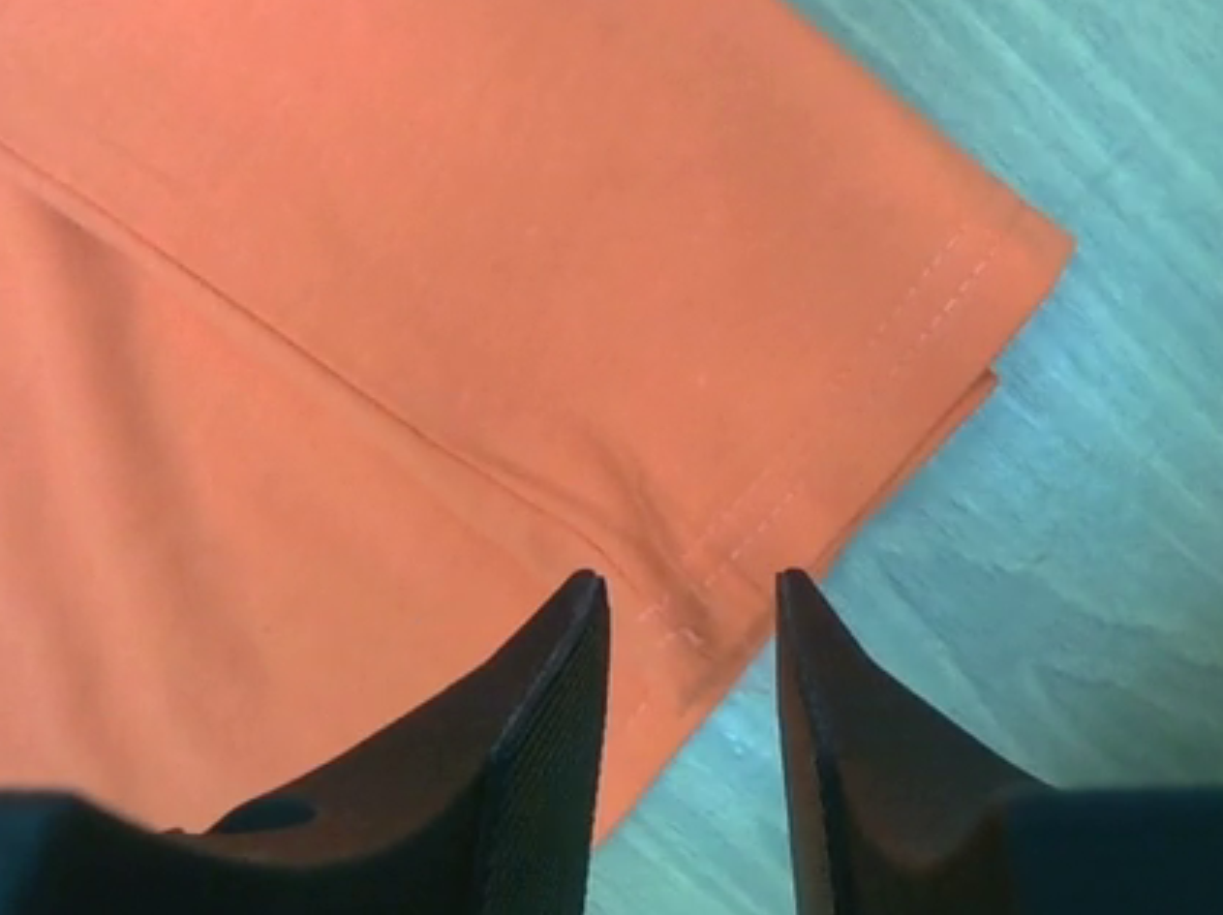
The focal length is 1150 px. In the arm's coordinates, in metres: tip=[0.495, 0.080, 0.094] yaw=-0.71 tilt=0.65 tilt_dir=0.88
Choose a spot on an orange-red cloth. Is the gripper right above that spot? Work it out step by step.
Orange-red cloth: pixel (338, 233)
Where the gripper would land: (709, 468)
Gap right in the picture ≈ -0.067 m
Gap up in the picture ≈ 0.044 m
Picture right, in the arm's axes = (cos(yaw), sin(yaw)) = (cos(-0.71), sin(-0.71)) = (0.758, -0.652)
Picture up, in the arm's axes = (-sin(yaw), cos(yaw)) = (0.652, 0.758)
Move = gap right · picture right + gap up · picture up = -0.067 · (0.758, -0.652) + 0.044 · (0.652, 0.758) = (-0.022, 0.077) m
Target = tip + move = (0.495, 0.080) + (-0.022, 0.077) = (0.473, 0.157) m
Distance to move = √((-0.022)² + 0.077²) = 0.080 m
Lined up (within 0.02 m)? 0.080 ≥ 0.02, so no
